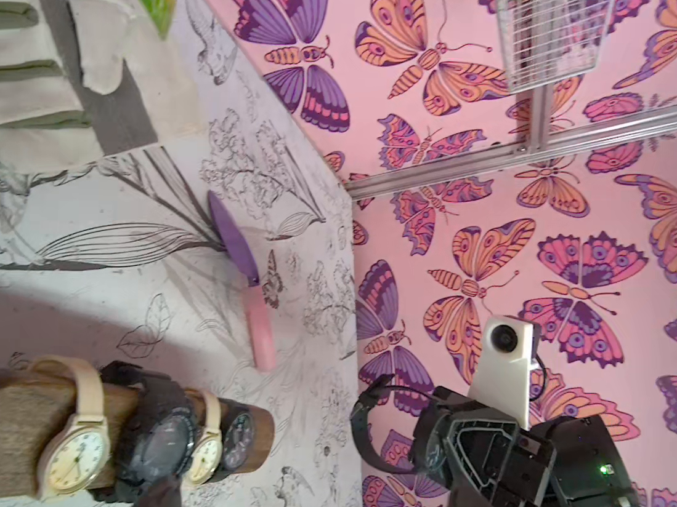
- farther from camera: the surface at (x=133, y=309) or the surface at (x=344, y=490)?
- The surface at (x=344, y=490) is the more distant one.
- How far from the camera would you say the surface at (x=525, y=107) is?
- I'd say 31.6in.
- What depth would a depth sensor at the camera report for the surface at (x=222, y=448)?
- It's 11.5in away.
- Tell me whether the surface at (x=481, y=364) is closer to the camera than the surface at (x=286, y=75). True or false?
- true
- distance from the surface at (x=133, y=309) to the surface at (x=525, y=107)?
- ~29.7in
